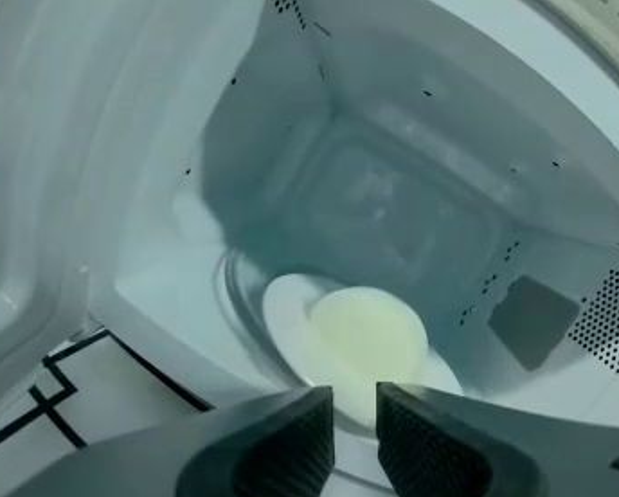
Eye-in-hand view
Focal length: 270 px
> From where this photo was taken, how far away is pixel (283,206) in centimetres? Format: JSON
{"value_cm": 34.8}
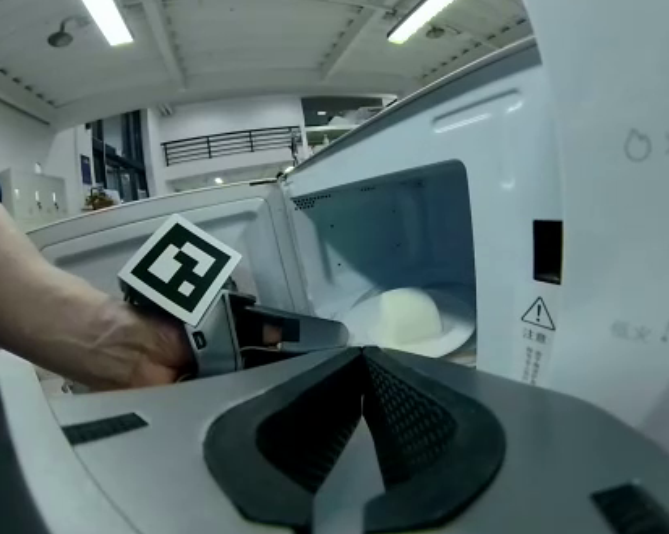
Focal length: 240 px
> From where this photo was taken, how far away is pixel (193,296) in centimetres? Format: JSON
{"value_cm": 15.5}
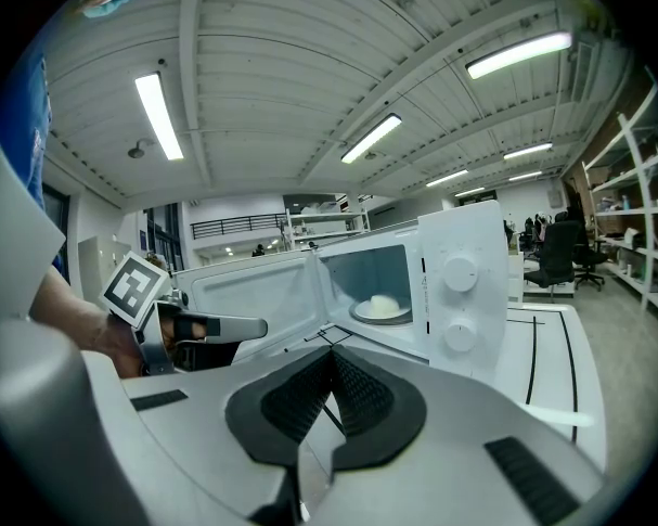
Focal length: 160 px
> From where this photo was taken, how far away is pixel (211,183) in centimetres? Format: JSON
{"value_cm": 264.9}
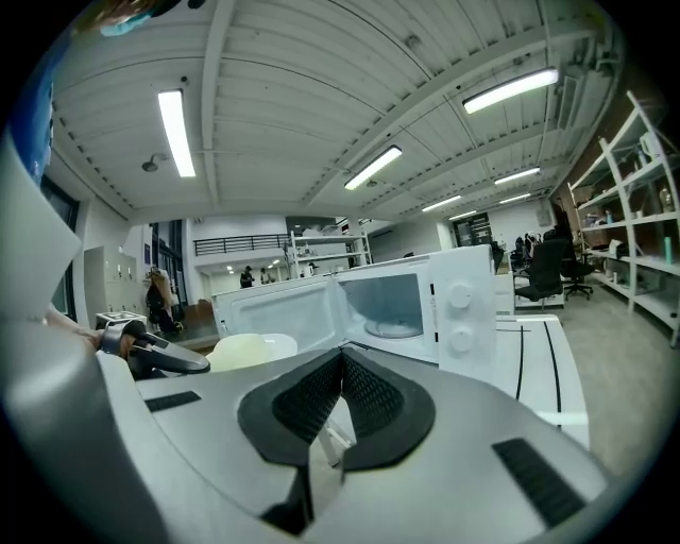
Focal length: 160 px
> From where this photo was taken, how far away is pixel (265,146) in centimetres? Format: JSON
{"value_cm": 175.8}
